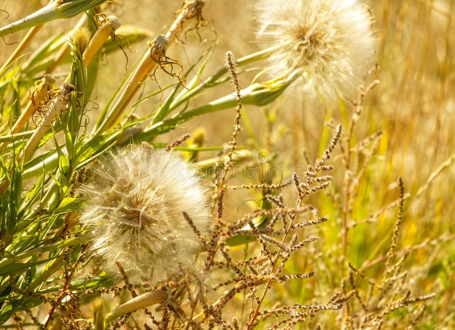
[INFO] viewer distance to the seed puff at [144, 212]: 0.439 meters
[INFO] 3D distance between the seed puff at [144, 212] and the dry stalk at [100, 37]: 0.116 meters
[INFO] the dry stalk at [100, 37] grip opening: 0.012 meters
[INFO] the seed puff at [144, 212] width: 0.077 meters
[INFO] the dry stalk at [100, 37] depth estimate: 0.462 meters
